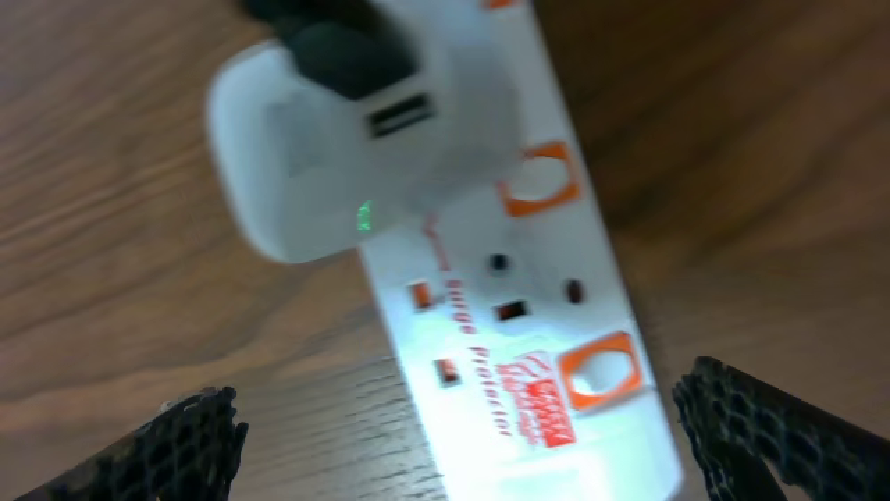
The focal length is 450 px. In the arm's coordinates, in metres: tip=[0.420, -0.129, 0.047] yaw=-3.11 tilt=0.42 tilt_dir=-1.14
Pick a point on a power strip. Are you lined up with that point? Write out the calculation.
Power strip: at (498, 287)
Spot straight below the gripper: (461, 367)
Gap right in the picture ≈ 0.010 m
Gap up in the picture ≈ 0.023 m
Picture right, in the arm's axes = (cos(yaw), sin(yaw)) = (cos(-3.11), sin(-3.11)) = (-1.000, -0.032)
Picture up, in the arm's axes = (-sin(yaw), cos(yaw)) = (0.032, -1.000)
Move = gap right × picture right + gap up × picture up = 0.010 × (-1.000, -0.032) + 0.023 × (0.032, -1.000) = (-0.009, -0.023) m
Goal = tip + move = (0.420, -0.129) + (-0.009, -0.023) = (0.411, -0.152) m
Length of the move = √((-0.009)² + (-0.023)²) = 0.025 m
Lined up (within 0.02 m)? 0.025 ≥ 0.02, so no
